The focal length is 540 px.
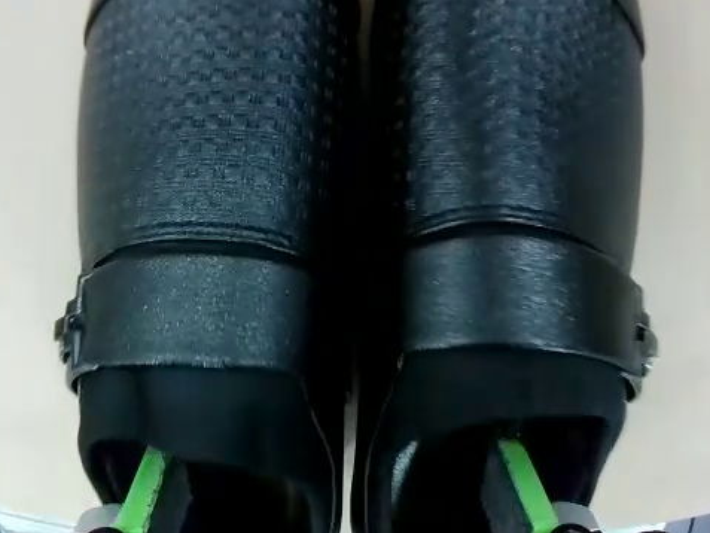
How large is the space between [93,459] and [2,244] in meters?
0.125

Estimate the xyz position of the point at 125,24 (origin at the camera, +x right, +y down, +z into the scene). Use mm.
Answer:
(-54, -59, 112)

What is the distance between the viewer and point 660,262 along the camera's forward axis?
0.187 m

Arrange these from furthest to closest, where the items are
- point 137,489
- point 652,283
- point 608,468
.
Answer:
point 608,468
point 652,283
point 137,489

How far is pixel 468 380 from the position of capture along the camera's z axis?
10.7 centimetres

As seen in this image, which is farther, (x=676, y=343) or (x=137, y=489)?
(x=676, y=343)

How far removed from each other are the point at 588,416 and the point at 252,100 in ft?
0.331

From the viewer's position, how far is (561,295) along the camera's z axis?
0.361 feet

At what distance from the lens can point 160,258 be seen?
0.106m

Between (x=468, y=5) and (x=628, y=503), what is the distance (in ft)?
0.807

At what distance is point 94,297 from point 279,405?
0.150 feet

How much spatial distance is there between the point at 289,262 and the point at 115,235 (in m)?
0.039

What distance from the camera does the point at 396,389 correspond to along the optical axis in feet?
0.359

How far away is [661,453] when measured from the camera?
0.223m

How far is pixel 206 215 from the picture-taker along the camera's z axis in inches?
4.26

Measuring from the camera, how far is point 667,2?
0.151 metres

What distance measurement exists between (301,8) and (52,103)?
0.354 feet

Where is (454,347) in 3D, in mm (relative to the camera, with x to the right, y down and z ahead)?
(21, 17, 110)

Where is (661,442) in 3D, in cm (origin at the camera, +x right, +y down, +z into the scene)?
(14.9, 8.2, 22.1)

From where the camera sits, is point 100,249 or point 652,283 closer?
point 100,249

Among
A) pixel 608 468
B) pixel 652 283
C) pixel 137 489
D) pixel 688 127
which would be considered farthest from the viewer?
pixel 608 468

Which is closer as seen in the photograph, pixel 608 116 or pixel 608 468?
pixel 608 116

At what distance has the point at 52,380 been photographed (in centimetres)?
20.4
